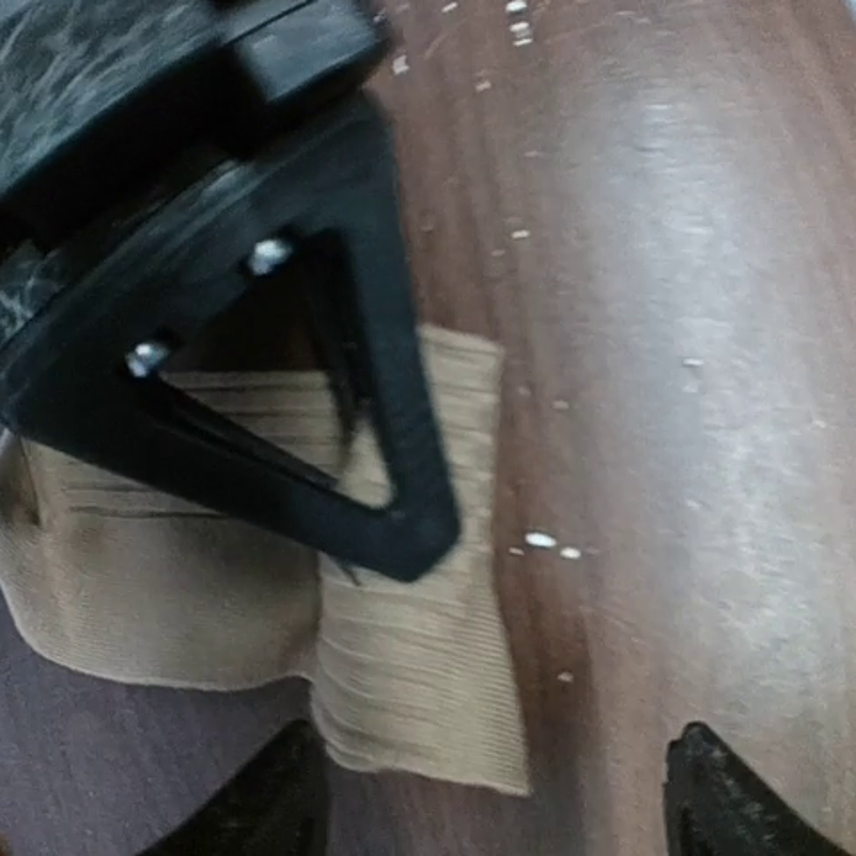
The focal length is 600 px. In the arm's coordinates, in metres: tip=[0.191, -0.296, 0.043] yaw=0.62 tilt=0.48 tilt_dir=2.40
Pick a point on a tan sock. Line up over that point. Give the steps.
Tan sock: pixel (412, 669)
Where the gripper would land: (510, 695)
Error right in the picture: about -0.020 m
Error up in the picture: about 0.007 m
Picture right, in the arm's axes = (cos(yaw), sin(yaw)) = (cos(0.62), sin(0.62)) = (0.814, 0.581)
Picture up, in the arm's axes = (-sin(yaw), cos(yaw)) = (-0.581, 0.814)
Move = error right * picture right + error up * picture up = -0.020 * (0.814, 0.581) + 0.007 * (-0.581, 0.814) = (-0.020, -0.006) m
Goal = tip + move = (0.191, -0.296) + (-0.020, -0.006) = (0.171, -0.302) m
Distance to move = sqrt((-0.020)^2 + (-0.006)^2) = 0.021 m
Lined up to begin with (within 0.02 m)? 0.021 >= 0.02, so no
